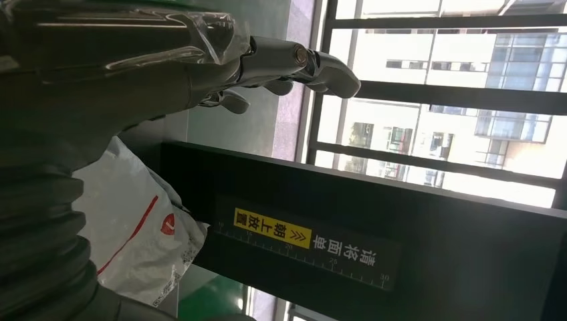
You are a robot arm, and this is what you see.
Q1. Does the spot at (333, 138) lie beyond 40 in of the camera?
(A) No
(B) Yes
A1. B

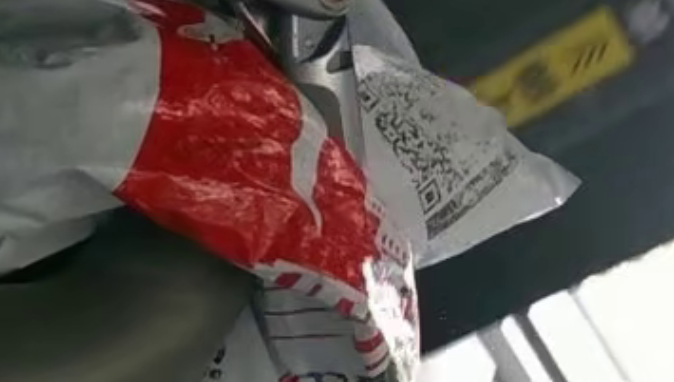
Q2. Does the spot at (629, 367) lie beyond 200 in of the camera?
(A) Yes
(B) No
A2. B

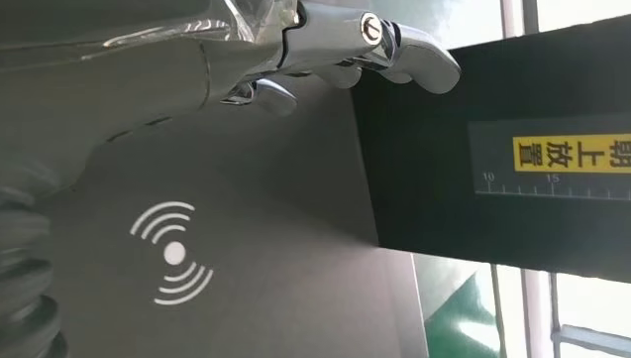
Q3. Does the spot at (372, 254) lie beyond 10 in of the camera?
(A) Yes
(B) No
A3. A

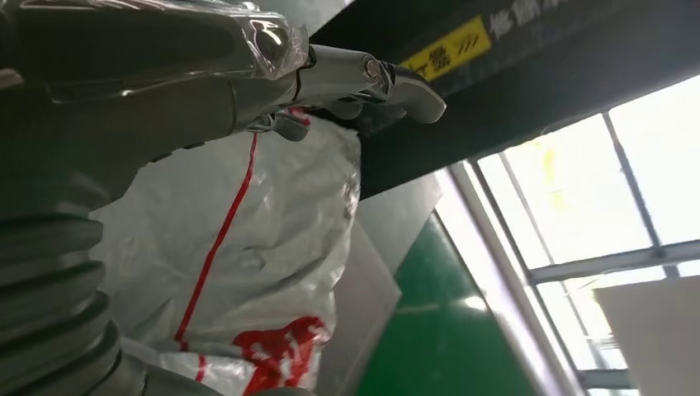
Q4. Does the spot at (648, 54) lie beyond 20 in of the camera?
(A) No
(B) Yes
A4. A

